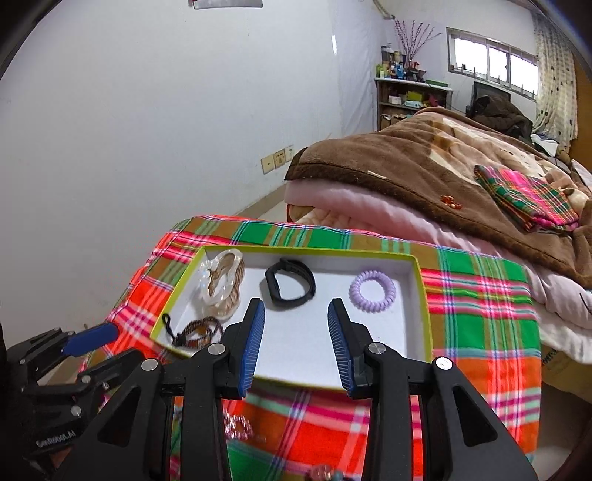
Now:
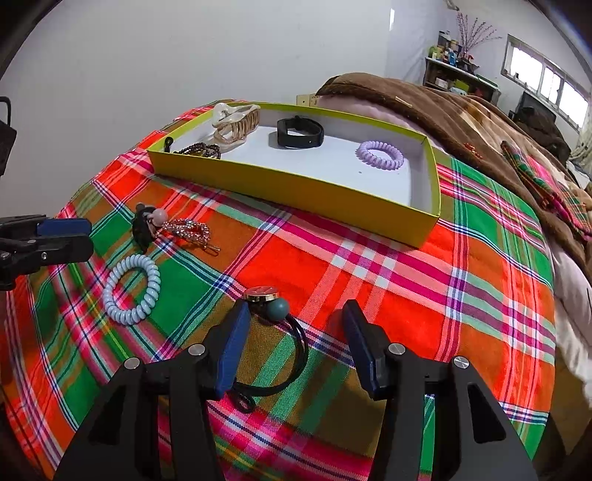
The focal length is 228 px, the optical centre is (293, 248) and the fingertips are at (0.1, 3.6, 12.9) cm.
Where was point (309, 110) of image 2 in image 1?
[293, 251]
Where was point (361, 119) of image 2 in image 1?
[347, 253]
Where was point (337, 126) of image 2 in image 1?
[325, 262]
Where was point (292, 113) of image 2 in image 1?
[276, 255]
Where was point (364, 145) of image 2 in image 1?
[355, 282]
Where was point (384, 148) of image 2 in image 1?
[374, 276]
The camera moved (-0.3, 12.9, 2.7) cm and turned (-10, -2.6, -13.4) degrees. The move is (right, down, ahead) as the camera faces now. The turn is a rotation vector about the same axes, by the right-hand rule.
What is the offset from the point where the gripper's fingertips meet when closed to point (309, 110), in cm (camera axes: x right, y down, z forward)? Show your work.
Same point in image 1: (293, 251)
Lens distortion: too large to triangulate
Estimated depth ≈ 24.8 cm
Right of the camera ≈ 2.0 cm
Down from the camera ≈ -17.3 cm
Offset = (right, down, depth) - fingertips = (2.0, -17.3, 24.8) - (0.1, 3.6, 12.9) = (1.9, -20.9, 11.9) cm
If I closed now, would that point be between the fingertips? no
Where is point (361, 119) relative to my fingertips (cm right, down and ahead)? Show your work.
Same point in image 1: (347, 253)
Lens distortion: too large to triangulate
Estimated depth ≈ 23.0 cm
Right of the camera ≈ 8.0 cm
Down from the camera ≈ -15.3 cm
Offset = (right, down, depth) - fingertips = (8.0, -15.3, 23.0) - (0.1, 3.6, 12.9) = (7.9, -18.9, 10.1) cm
If I closed now, would that point be between the fingertips? no
